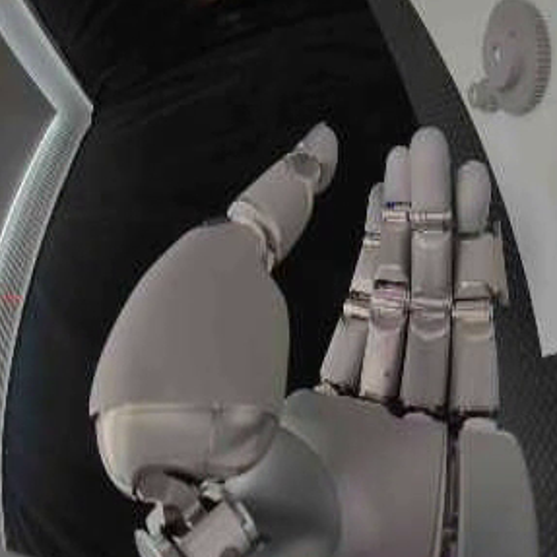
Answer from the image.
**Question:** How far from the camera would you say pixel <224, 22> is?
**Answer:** 41.7 in

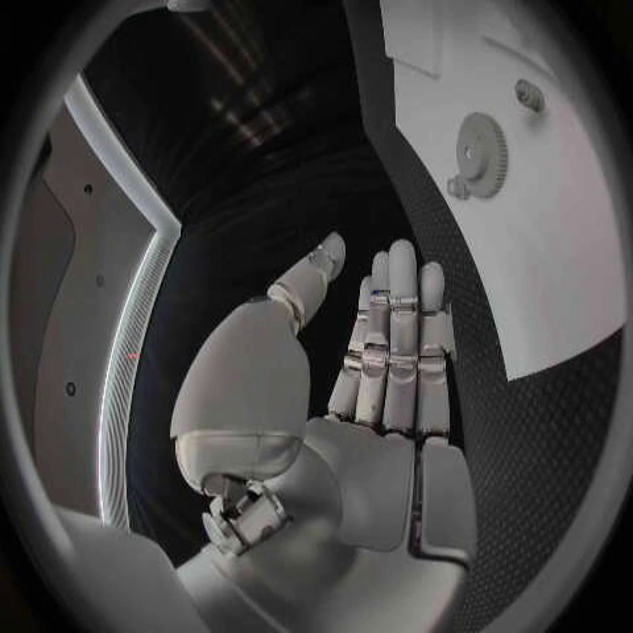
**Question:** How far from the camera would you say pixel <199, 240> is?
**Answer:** 45.6 in

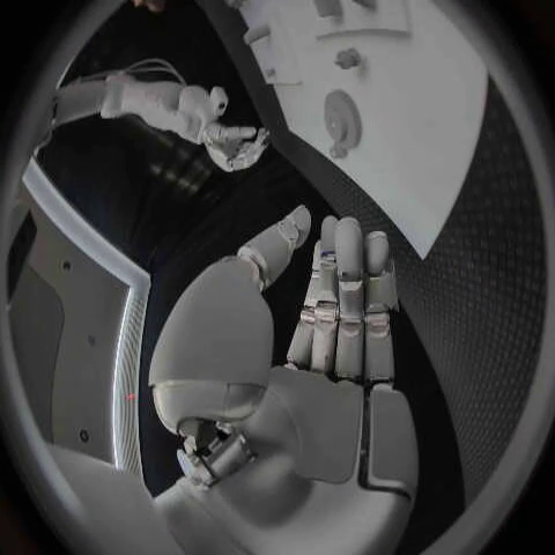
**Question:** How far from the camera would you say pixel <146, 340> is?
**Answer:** 45.5 in

